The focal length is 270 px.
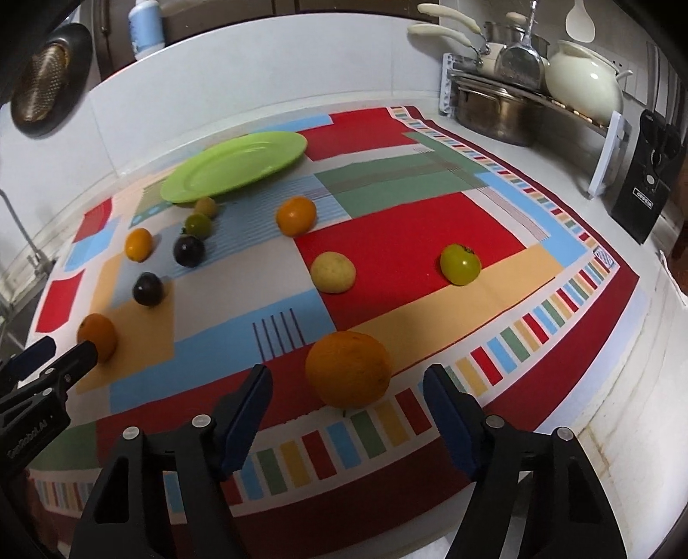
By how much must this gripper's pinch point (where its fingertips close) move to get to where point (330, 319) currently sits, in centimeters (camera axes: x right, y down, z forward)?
(-1.2, -2.2, 3.7)

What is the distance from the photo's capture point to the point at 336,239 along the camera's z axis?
0.213m

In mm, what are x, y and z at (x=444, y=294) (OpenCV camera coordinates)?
(66, -1, 173)

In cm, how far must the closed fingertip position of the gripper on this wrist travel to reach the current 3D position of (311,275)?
7.2

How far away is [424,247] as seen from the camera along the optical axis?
20.3 centimetres

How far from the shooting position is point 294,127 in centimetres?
40.4

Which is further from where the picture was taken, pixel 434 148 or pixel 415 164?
pixel 434 148

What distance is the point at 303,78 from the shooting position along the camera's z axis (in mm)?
365

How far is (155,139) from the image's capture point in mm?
321

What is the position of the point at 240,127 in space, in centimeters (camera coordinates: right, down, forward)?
(-19.4, -30.3, 37.9)

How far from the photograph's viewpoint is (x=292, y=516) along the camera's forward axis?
9.4cm

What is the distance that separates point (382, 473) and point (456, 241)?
18.3cm

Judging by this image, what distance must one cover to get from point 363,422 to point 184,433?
0.293 ft

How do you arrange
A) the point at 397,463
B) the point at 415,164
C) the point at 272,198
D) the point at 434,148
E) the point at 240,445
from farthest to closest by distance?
the point at 434,148, the point at 415,164, the point at 272,198, the point at 397,463, the point at 240,445

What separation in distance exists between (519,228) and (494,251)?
0.197ft

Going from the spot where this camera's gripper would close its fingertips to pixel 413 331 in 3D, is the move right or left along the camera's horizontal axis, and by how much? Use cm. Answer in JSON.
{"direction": "right", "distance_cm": 3.9}

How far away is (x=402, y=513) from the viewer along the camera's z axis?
93 millimetres

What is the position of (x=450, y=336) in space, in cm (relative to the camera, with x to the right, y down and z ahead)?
(6.3, 2.5, 15.3)

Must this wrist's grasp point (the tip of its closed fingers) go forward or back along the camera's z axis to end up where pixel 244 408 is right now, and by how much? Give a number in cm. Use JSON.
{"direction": "back", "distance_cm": 5.0}

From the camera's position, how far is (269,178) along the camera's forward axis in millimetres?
295

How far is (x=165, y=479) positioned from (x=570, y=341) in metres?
0.283

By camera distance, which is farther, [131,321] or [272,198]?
[272,198]

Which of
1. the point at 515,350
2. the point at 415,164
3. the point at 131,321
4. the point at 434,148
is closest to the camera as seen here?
the point at 515,350

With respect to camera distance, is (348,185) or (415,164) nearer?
(348,185)

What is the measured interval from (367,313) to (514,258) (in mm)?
140

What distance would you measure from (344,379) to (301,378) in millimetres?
42

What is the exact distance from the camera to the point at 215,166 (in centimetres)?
33.5
